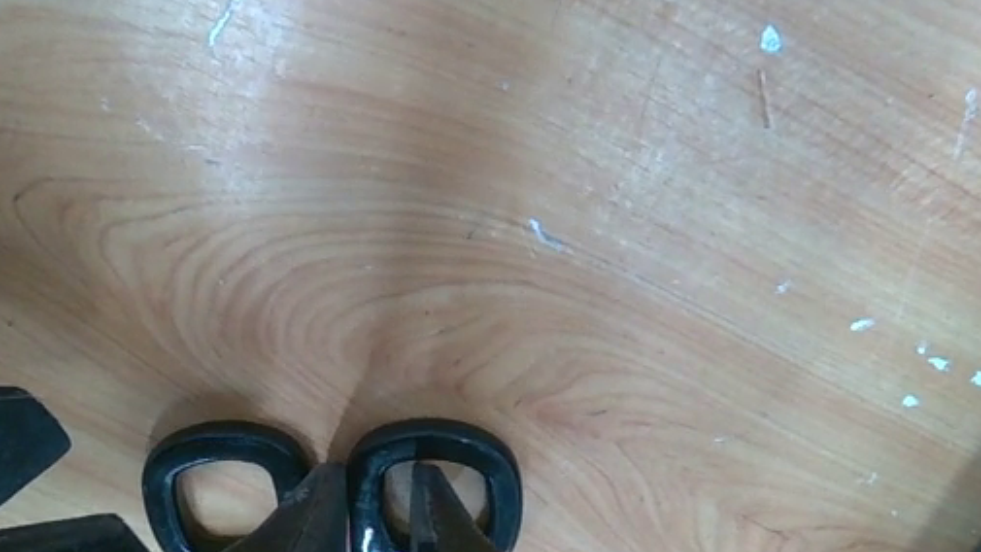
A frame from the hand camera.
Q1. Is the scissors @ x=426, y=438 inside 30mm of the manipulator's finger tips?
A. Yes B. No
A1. A

